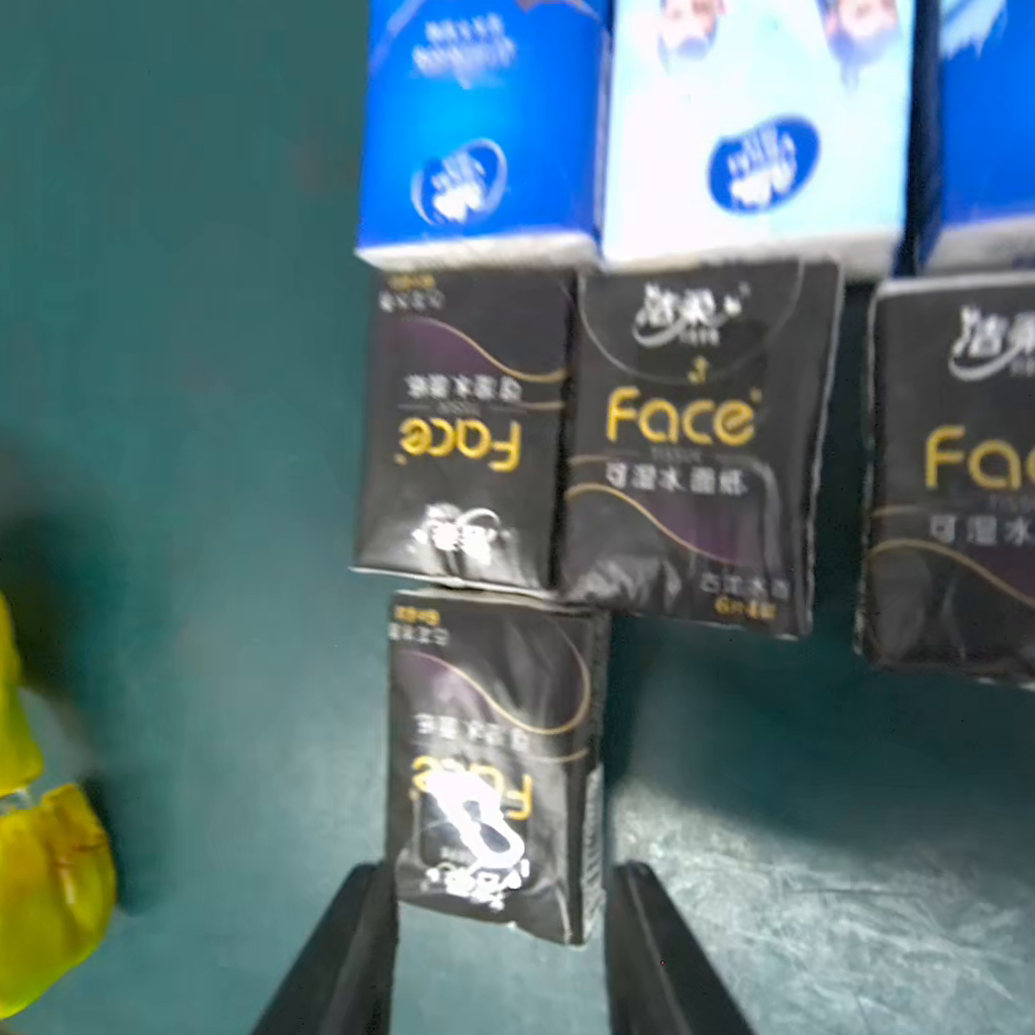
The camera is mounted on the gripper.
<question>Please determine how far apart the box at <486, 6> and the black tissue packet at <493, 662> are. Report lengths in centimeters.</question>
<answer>12</answer>
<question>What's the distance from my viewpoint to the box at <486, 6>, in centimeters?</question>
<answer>13</answer>
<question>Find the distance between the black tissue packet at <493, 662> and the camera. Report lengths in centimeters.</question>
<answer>14</answer>
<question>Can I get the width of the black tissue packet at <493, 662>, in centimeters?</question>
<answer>4</answer>
